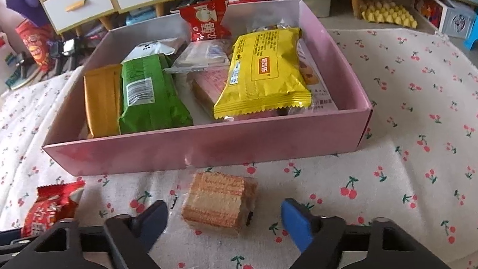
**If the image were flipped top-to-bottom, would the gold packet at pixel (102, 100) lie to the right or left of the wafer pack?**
left

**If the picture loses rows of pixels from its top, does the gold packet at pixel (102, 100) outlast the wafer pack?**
no

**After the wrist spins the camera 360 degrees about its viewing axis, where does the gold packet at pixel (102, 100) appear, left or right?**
left

